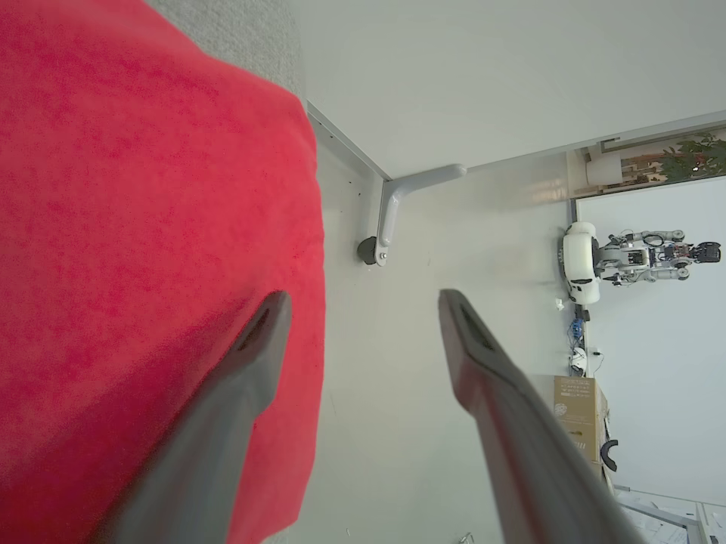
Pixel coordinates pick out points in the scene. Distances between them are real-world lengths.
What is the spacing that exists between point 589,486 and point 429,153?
764mm

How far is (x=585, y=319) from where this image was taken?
10.853 ft

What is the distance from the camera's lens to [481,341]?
88 mm

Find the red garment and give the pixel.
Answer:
(54,227)

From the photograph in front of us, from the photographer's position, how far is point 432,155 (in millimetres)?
768

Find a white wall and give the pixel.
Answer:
[697, 378]

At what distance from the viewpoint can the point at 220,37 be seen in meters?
0.158

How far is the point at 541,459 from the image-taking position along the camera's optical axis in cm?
6.2

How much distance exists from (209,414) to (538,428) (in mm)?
59

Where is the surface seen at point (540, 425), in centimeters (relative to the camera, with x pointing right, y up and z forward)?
(3.2, -2.7, 6.8)

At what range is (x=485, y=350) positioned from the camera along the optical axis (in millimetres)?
84

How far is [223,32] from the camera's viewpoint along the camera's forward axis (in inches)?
6.25

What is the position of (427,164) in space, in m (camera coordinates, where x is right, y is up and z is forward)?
(0.137, 0.231, 0.800)

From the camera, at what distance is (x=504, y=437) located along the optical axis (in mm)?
69
